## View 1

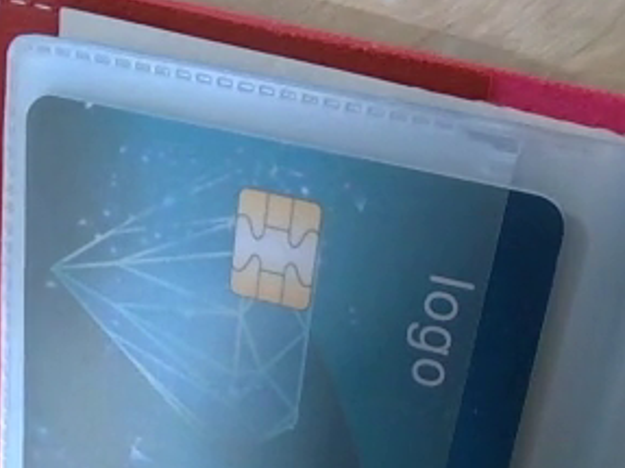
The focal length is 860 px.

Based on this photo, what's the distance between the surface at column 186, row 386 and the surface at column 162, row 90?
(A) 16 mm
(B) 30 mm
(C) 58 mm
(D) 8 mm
B
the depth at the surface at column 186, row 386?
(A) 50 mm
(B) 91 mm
B
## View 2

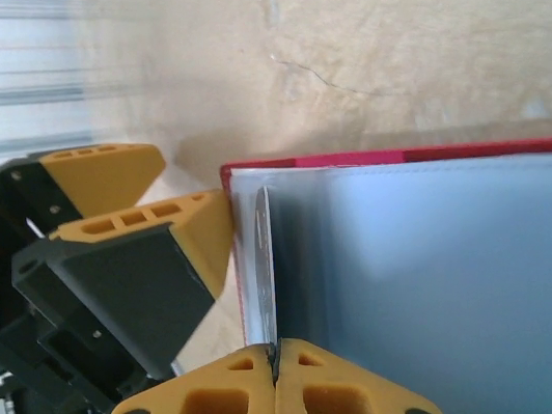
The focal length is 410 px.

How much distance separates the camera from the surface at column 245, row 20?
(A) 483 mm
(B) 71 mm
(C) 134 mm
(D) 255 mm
C
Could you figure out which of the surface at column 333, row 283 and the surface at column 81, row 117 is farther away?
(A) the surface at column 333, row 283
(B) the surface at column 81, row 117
B
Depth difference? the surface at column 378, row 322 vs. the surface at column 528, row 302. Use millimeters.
28 mm
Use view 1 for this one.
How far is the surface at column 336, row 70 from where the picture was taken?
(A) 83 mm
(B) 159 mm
A
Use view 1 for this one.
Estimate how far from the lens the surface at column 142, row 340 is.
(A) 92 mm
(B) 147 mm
A
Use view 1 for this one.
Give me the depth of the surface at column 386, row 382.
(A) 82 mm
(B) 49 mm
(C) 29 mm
A
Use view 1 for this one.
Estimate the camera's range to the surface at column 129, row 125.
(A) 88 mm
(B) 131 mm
A
